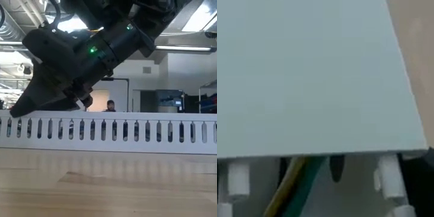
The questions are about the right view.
The smooth white cover at <294, 20> is how far from the camera (millimetres)? No need to be exact.
Answer: 97 mm
What's the straight distance from the smooth white cover at <294, 20> over to the point at <272, 57> (millimetres)? No need to be exact.
Answer: 13 mm
Depth estimate for the point at <257, 13>, please. [millimetres] No need to be exact.
Answer: 97 mm
